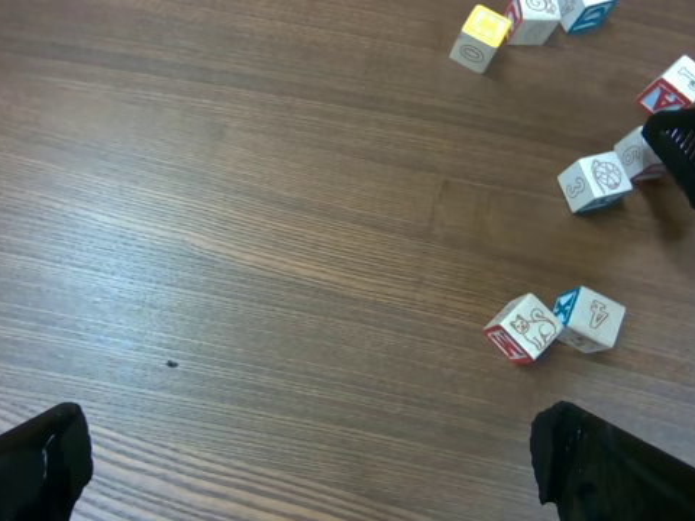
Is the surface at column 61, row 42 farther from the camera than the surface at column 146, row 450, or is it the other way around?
The surface at column 61, row 42.
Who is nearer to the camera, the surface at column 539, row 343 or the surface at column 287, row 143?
The surface at column 539, row 343.
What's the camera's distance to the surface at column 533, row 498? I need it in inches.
Approx. 11.6 inches.
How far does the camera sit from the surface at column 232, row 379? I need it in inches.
Approx. 11.6 inches.
